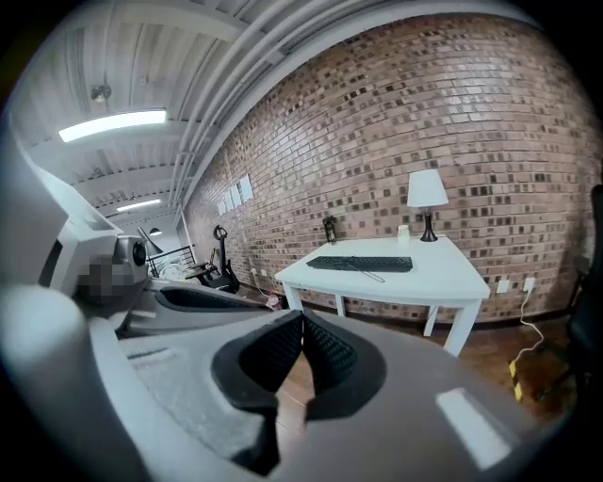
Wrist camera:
Query: how far point (x=320, y=168) from point (x=426, y=234)
(1) 33 in
(2) 159 in
(3) 94 in
(4) 55 in
Result: 1
Query: how far point (x=239, y=160) from point (x=334, y=243)
(1) 104 in
(2) 60 in
Result: 2
Query: how far point (x=315, y=198) from point (x=181, y=180)
(1) 92 in
(2) 134 in
(3) 64 in
(4) 195 in
Result: 2
Query: I'm trying to tell which is farther from the camera, point (x=239, y=160) or point (x=202, y=225).
(1) point (x=239, y=160)
(2) point (x=202, y=225)
Result: 2
Query: Measured from the camera, is point (x=315, y=198) farther than point (x=181, y=180)?
(1) No
(2) Yes
Result: 1
Query: What's the distance to point (x=320, y=168) from the camera position?
(1) 40 in
(2) 25 in
(3) 63 in
(4) 16 in
Result: 1
